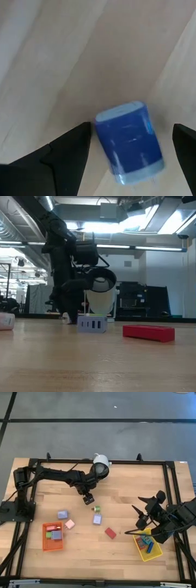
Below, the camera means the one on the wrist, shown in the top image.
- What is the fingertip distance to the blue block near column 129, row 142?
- 1.1 in.
